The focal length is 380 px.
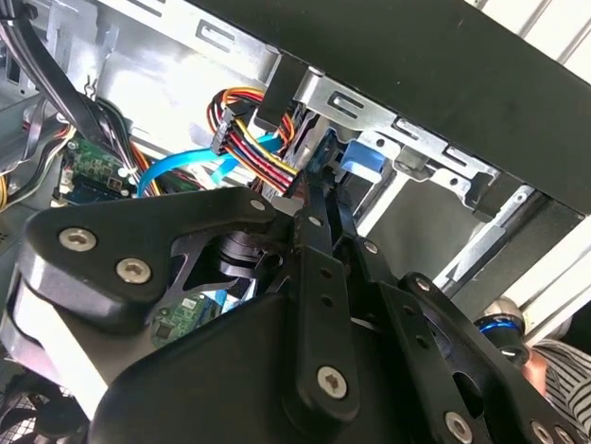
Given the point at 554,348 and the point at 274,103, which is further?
the point at 554,348

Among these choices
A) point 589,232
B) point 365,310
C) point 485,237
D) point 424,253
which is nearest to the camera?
point 365,310

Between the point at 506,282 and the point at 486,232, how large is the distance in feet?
0.082

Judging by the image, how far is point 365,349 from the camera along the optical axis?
0.085m

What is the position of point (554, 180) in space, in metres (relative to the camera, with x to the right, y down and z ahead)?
(0.093, -0.015, 0.134)

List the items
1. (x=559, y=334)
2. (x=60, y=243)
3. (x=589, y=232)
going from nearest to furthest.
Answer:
1. (x=60, y=243)
2. (x=589, y=232)
3. (x=559, y=334)

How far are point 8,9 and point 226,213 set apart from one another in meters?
0.126

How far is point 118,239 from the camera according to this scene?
76mm

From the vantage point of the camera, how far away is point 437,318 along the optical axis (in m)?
0.108

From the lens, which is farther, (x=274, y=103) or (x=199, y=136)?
(x=199, y=136)

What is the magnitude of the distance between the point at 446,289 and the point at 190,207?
126 millimetres

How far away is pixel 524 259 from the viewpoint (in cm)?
15.4

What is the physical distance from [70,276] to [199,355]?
0.086 ft

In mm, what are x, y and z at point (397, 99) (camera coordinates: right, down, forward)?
(33, -39, 119)

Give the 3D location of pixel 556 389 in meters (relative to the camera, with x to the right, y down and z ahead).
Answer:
(0.479, 0.307, 0.685)

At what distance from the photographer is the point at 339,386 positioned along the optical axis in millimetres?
64

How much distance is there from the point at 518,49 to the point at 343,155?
0.068 meters

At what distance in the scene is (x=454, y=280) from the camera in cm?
16.7

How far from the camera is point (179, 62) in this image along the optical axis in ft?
0.909

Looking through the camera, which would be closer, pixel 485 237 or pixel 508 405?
pixel 508 405

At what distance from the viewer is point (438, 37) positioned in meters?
0.110

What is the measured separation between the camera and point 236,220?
10.0 cm

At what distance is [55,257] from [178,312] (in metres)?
0.350
